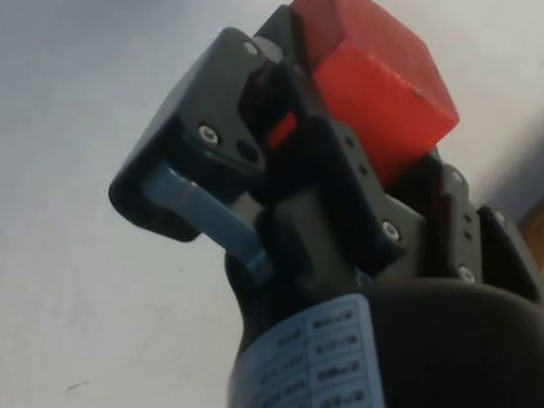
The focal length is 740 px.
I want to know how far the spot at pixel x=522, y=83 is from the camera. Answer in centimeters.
The spot at pixel x=522, y=83 sits about 42.8 centimeters away.
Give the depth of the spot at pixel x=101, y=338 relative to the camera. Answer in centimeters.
The spot at pixel x=101, y=338 sits about 48.9 centimeters away.
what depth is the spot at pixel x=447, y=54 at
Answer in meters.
0.400 meters or so.
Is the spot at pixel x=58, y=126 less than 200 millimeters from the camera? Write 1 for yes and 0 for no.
0
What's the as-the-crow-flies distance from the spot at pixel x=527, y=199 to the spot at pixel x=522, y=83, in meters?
Roughly 0.100 meters.
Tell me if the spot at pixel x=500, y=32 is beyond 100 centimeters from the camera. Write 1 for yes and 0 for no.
0
